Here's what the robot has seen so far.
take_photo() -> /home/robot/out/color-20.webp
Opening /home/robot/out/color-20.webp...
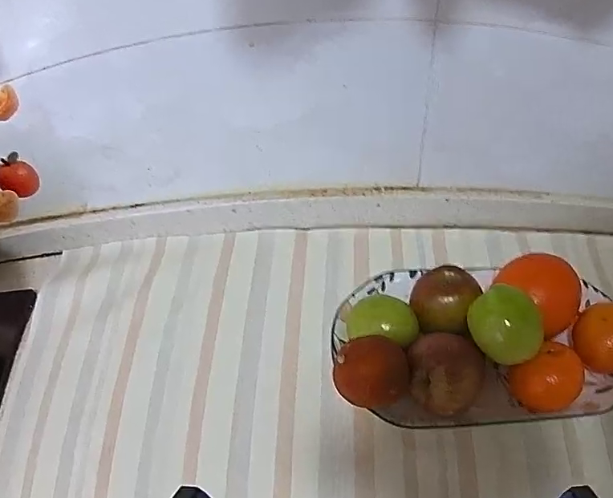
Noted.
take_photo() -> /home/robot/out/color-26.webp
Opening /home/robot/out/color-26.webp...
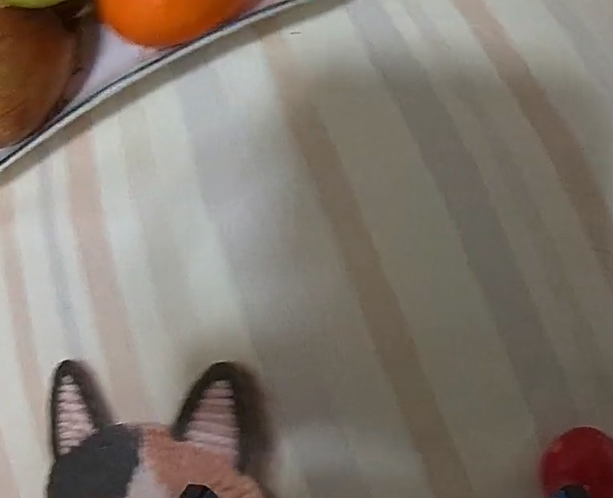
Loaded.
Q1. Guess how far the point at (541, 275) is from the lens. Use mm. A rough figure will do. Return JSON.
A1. {"value_mm": 153}

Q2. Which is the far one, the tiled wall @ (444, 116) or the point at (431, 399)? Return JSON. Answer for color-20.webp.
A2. {"value": "tiled wall @ (444, 116)"}

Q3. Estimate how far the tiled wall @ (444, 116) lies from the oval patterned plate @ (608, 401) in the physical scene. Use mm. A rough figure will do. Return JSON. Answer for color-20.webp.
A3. {"value_mm": 295}

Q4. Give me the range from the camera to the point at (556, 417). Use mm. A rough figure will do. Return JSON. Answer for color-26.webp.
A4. {"value_mm": 138}

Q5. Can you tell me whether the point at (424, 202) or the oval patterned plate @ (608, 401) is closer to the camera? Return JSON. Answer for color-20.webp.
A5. {"value": "oval patterned plate @ (608, 401)"}

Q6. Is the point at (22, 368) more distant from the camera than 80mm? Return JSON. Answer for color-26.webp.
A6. {"value": true}

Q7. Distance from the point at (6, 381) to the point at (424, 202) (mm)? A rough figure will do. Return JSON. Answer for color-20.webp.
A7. {"value_mm": 481}

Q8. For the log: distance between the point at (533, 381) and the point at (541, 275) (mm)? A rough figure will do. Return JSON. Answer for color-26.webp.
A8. {"value_mm": 36}

